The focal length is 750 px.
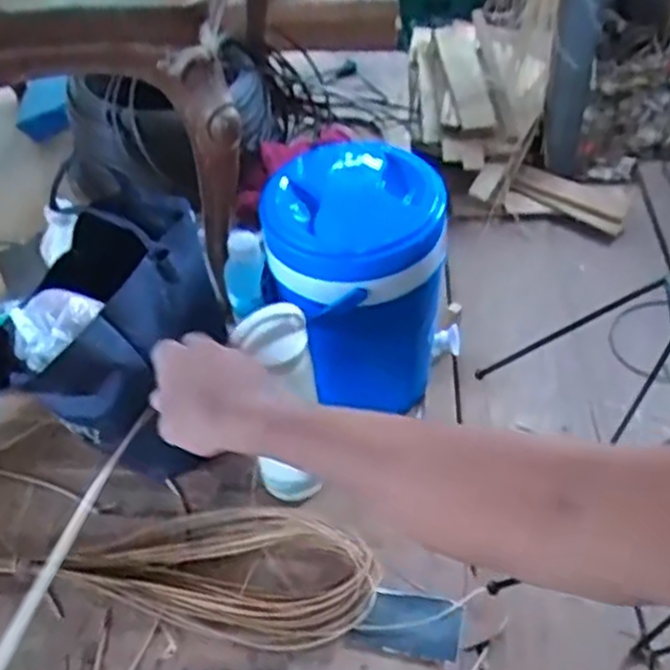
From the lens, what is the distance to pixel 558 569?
392 millimetres

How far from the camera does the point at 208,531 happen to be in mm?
732

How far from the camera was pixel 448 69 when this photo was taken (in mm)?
2284

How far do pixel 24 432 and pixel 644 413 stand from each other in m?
1.28

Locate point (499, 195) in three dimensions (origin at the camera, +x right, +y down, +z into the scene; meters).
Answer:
(0.440, -0.372, 2.026)

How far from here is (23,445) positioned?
0.84 metres

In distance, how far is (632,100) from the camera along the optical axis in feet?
8.21

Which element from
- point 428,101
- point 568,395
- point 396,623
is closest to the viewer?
point 396,623

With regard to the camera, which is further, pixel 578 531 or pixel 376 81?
pixel 376 81

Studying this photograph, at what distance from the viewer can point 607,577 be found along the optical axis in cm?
36.4

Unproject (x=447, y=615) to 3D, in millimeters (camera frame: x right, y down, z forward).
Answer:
(103, 257, 676)

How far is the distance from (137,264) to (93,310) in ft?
0.19

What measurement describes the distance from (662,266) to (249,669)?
1646 millimetres

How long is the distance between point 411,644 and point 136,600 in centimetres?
26.0

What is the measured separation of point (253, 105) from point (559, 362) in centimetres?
88.9

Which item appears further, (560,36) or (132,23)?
(560,36)

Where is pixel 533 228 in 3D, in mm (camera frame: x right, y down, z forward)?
(536, -288, 2041)

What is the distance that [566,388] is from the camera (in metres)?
1.66

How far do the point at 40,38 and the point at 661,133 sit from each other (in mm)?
2170

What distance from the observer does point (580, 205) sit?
2062mm

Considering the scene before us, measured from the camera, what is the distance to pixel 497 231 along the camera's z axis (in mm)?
2010

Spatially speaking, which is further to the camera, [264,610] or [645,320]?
[645,320]

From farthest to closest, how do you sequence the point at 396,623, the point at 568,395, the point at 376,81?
the point at 568,395, the point at 376,81, the point at 396,623
